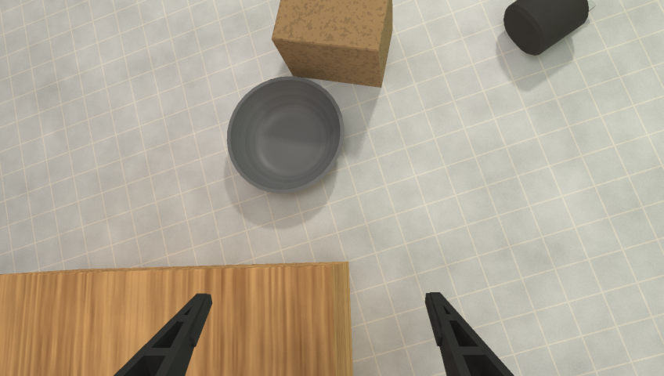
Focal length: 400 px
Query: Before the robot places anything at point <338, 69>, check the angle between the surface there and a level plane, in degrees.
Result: 90 degrees
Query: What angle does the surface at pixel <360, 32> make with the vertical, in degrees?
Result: 90 degrees
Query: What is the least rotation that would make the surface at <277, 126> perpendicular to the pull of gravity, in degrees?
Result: 0 degrees
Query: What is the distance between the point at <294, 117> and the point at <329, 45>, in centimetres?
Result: 7.6 cm
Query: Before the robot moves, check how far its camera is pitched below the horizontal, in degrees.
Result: 78 degrees
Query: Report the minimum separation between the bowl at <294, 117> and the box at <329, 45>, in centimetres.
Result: 1.0 cm
